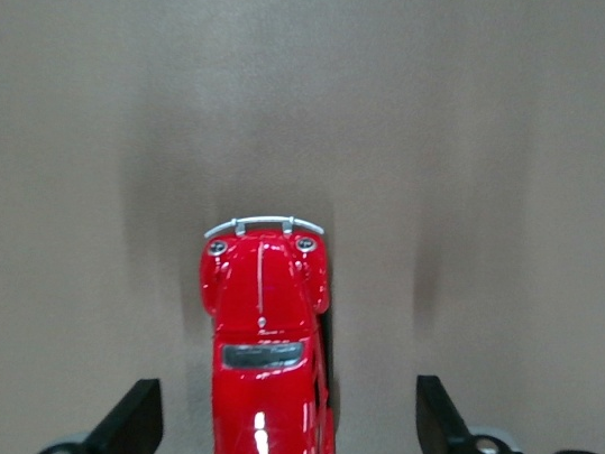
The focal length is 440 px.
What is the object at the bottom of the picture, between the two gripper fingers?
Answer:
A toy car
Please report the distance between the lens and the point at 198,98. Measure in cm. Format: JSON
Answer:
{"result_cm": 16.0}
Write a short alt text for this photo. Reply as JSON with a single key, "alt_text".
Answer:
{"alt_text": "A shiny red toy car seen from above on a plain grey surface, between two black gripper fingers."}
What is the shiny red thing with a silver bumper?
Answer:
A toy Beetle-style car
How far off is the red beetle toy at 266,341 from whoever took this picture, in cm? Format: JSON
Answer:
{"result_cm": 14.5}
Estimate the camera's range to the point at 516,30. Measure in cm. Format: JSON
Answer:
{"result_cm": 15.4}
